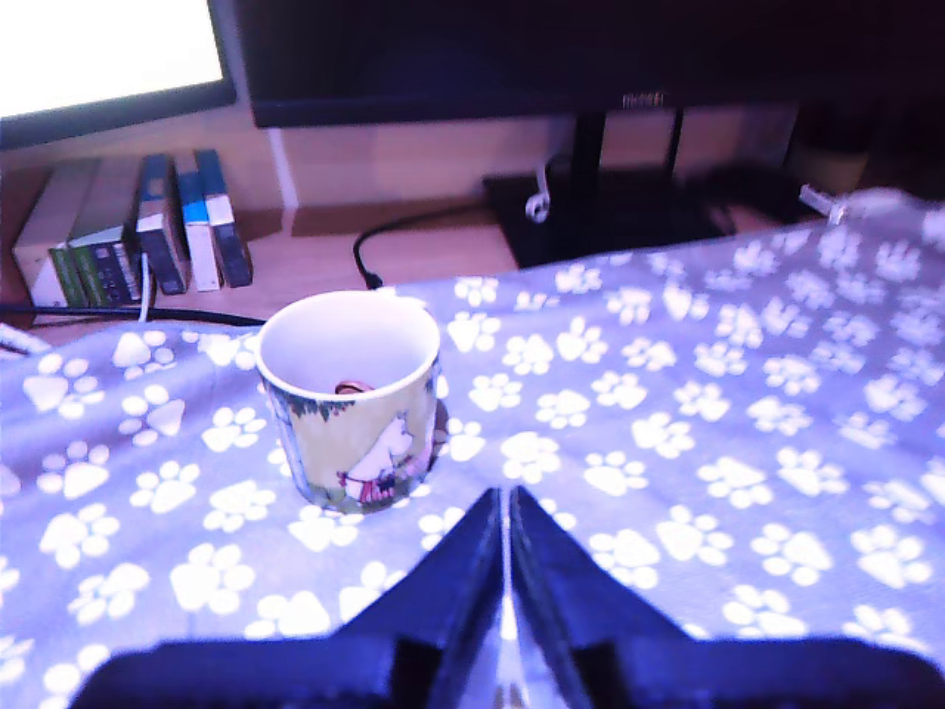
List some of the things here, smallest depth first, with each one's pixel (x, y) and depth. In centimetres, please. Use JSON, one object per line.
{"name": "small brown object", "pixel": [346, 386], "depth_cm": 34.9}
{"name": "white moomin mug", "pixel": [349, 378], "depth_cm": 35.5}
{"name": "paw print blanket", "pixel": [746, 432], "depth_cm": 37.3}
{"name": "black computer monitor", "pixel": [83, 67], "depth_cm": 37.7}
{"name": "black computer monitor", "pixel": [309, 62], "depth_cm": 42.6}
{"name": "book", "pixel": [43, 259], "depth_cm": 43.0}
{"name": "book", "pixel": [101, 244], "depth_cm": 43.5}
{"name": "black cable", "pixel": [157, 313], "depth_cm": 45.2}
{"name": "book", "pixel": [158, 223], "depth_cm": 45.3}
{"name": "book", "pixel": [198, 231], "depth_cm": 45.6}
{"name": "book", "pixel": [235, 262], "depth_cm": 47.9}
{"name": "black cable", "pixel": [371, 279], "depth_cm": 49.4}
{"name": "book", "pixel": [21, 188], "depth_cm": 49.6}
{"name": "white cable", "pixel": [538, 207], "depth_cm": 56.4}
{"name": "white cable", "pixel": [287, 186], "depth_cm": 59.1}

